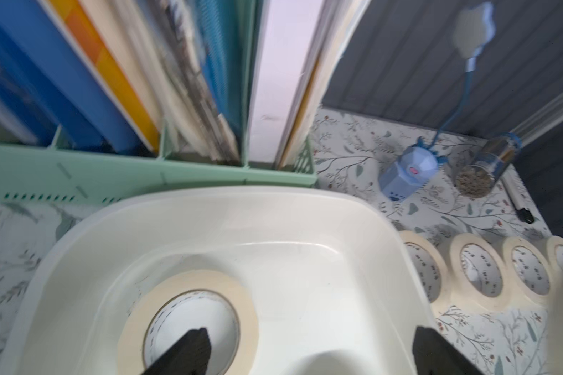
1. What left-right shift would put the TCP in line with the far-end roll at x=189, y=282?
118 mm to the left or so.
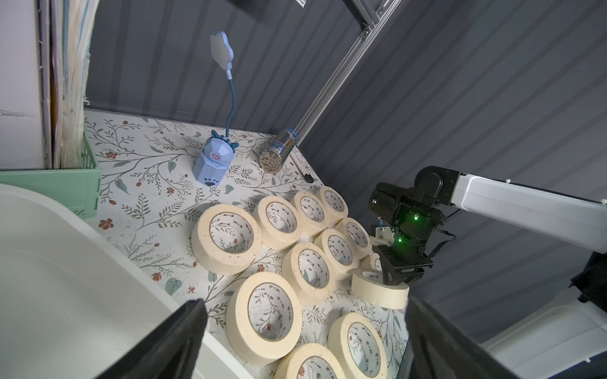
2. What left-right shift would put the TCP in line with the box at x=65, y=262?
254 mm to the left or so.
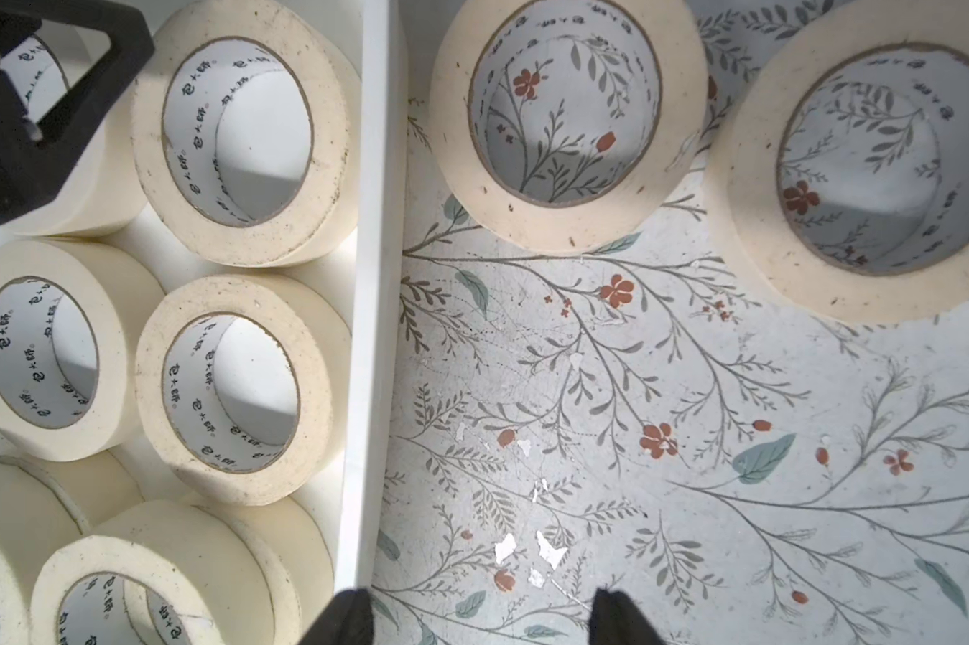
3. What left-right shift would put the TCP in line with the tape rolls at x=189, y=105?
153 mm to the left or so.
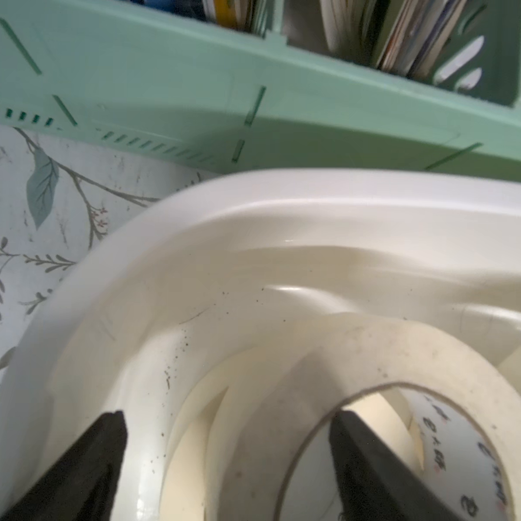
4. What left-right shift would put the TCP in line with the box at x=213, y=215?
3 mm to the left or so.
